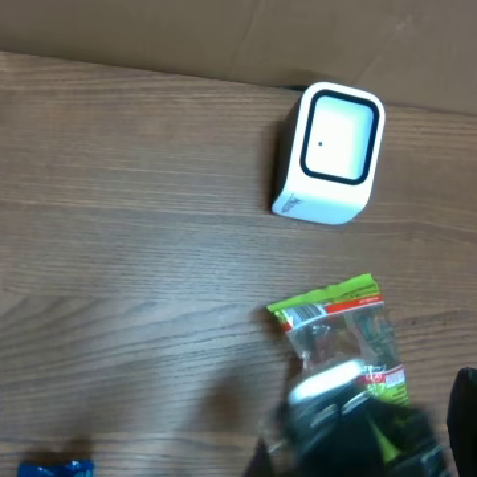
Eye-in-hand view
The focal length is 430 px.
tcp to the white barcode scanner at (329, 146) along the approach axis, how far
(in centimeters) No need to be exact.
Approx. 34 centimeters.
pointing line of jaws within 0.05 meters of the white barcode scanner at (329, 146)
No.
